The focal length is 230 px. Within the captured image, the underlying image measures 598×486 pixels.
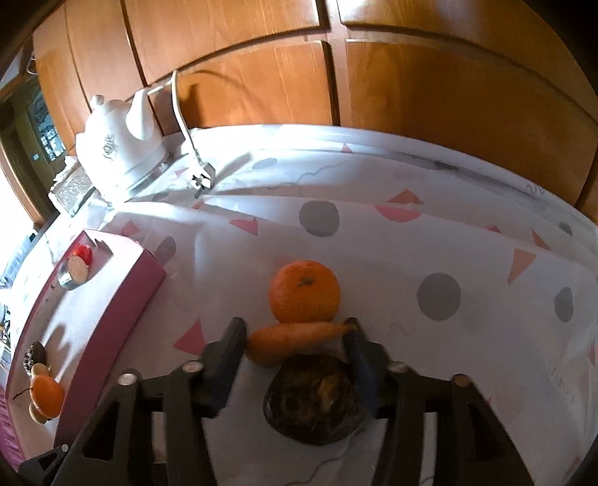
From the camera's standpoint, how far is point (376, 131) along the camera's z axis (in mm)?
234

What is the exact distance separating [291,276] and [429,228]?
0.313 feet

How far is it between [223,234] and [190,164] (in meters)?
0.205

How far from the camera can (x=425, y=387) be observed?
64mm

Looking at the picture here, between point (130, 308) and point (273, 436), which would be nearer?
point (273, 436)

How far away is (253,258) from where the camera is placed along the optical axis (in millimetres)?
158

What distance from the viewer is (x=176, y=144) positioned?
33.5 centimetres

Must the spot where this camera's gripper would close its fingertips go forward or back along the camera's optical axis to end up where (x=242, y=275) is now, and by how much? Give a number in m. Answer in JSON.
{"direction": "forward", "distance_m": 0.022}

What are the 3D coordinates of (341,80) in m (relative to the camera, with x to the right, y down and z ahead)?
(0.056, -0.211, 0.204)

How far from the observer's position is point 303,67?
20.4 centimetres

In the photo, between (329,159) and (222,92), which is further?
(222,92)

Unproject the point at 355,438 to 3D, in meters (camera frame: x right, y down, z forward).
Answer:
(0.031, 0.089, 0.086)

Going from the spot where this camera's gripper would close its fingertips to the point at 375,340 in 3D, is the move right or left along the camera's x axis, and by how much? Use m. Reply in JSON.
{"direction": "right", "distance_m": 0.044}

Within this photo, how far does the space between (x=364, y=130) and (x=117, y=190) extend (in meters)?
0.365

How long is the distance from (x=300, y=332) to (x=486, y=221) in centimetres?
18.2

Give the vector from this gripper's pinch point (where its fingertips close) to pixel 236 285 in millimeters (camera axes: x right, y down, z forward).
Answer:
(-39, -20, 19)

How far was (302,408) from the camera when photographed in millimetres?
82

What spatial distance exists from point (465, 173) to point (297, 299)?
0.238 m

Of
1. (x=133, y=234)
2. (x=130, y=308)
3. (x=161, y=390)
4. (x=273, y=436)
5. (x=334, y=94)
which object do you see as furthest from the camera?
(x=334, y=94)

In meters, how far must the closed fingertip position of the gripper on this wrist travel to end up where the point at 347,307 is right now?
0.032

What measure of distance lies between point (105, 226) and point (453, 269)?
1.265 ft

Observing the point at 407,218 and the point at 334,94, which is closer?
the point at 407,218

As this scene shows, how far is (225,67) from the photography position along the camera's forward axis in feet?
0.756

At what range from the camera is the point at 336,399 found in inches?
3.24

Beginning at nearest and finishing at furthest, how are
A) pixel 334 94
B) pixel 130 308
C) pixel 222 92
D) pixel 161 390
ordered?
pixel 161 390 → pixel 130 308 → pixel 334 94 → pixel 222 92

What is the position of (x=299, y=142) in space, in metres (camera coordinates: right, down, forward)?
(0.007, -0.145, 0.257)

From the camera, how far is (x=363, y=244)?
14.9 cm
